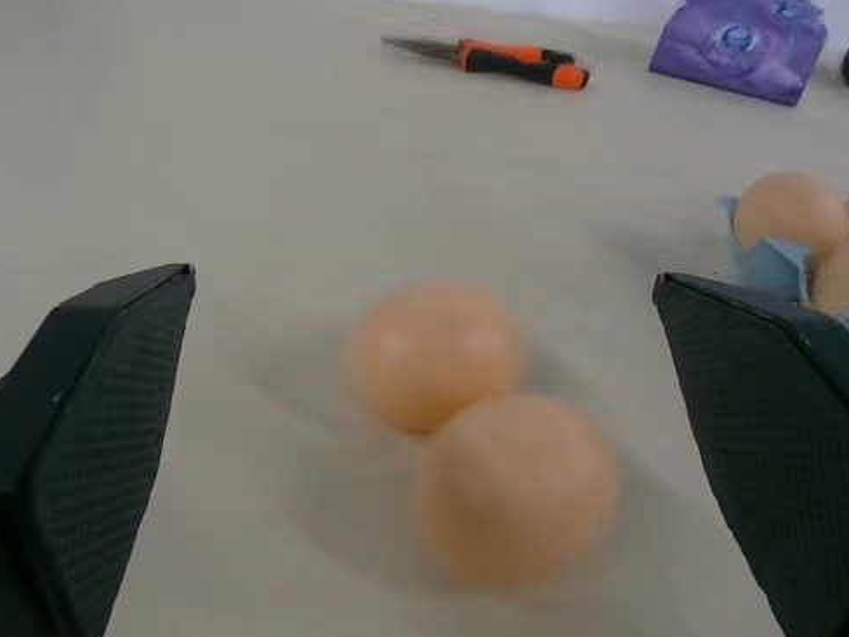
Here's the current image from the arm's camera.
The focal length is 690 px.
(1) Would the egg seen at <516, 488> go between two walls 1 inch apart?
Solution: No
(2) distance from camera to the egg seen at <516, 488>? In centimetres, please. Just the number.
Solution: 13.3
